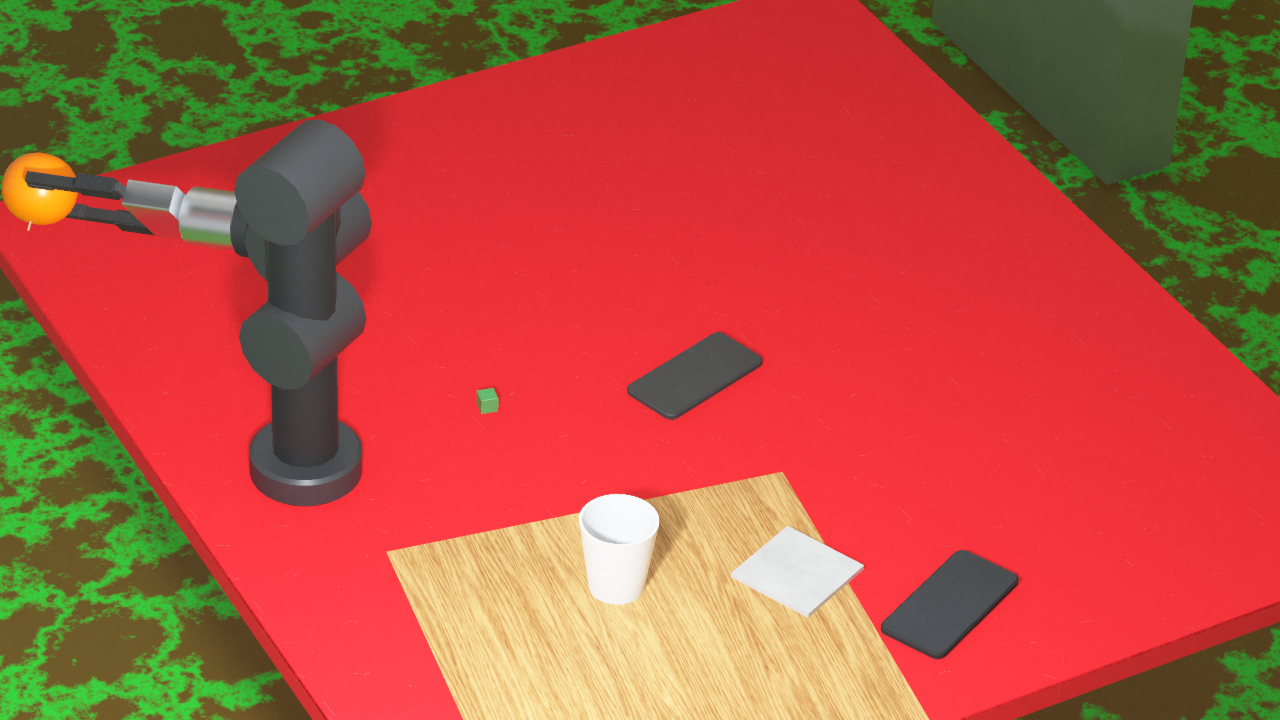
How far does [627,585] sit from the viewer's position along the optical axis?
12.761 ft

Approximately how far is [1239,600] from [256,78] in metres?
2.230

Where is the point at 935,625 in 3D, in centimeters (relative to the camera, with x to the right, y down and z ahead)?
(29.3, 26.3, 388.8)

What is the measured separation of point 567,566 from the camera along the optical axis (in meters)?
3.950

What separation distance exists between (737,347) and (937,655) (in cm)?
51.8

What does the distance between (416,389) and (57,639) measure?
81.8cm

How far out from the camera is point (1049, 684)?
12.590ft

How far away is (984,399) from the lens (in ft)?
13.741

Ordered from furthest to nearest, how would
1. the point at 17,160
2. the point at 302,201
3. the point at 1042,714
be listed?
the point at 1042,714 > the point at 17,160 > the point at 302,201

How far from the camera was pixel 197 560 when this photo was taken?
16.032ft

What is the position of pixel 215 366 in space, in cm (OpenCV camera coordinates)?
(-45.3, 0.7, 418.7)

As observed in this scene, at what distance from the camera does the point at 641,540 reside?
12.640 ft

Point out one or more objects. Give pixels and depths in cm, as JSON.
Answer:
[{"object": "phone", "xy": [949, 604], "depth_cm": 391.3}, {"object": "cup", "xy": [617, 546], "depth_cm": 384.5}]

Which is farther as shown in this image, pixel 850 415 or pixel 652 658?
pixel 850 415

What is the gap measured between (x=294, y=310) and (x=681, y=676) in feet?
1.726

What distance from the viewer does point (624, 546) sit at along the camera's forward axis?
3.846 metres

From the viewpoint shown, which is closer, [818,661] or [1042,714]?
[818,661]

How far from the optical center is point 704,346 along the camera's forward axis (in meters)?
4.231
